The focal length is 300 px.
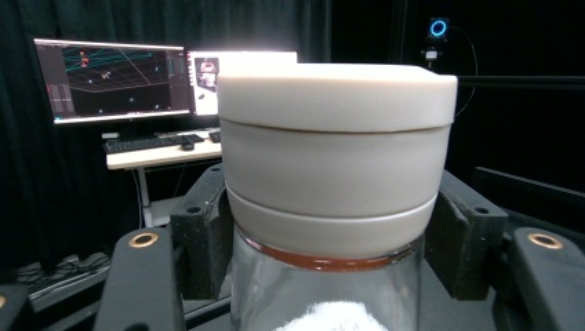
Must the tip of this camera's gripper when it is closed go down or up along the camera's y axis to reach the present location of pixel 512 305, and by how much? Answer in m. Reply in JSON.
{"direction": "down", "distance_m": 0.023}

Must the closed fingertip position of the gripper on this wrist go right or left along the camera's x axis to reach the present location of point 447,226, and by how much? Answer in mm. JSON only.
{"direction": "right", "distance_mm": 30}

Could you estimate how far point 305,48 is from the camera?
2193 mm

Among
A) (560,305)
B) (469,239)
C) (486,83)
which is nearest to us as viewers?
(560,305)

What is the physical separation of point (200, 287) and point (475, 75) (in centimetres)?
131.4

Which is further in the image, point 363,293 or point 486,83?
point 486,83

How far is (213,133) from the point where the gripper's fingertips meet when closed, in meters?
1.678

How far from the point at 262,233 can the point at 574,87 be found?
1109 millimetres

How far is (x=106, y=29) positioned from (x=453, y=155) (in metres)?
1.839

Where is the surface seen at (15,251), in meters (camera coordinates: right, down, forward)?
(-1.508, 0.475, 1.630)

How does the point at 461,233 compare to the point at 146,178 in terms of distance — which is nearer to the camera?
the point at 461,233

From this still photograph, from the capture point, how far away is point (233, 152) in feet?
0.221

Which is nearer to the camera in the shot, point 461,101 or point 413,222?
point 413,222

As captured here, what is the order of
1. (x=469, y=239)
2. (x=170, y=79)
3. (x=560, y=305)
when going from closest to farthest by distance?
(x=560, y=305), (x=469, y=239), (x=170, y=79)

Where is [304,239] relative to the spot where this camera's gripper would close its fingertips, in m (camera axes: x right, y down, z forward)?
(-0.008, 0.009, -0.048)

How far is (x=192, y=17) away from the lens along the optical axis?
1.811 m

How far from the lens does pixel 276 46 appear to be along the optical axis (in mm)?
2081

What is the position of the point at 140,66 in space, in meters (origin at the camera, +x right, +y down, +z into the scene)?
(-0.793, -0.519, 1.566)

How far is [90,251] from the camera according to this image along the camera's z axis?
6.000ft

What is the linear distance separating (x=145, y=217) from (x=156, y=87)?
2.359ft

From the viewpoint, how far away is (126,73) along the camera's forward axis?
1535 millimetres

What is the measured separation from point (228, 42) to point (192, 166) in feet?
2.719

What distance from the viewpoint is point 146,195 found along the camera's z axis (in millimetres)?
1665

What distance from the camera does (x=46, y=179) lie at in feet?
5.383

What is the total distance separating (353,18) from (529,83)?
2.451 feet

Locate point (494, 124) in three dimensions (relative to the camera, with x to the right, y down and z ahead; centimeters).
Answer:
(72.2, -14.3, 105.0)

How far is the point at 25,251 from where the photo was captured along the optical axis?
5.425 feet
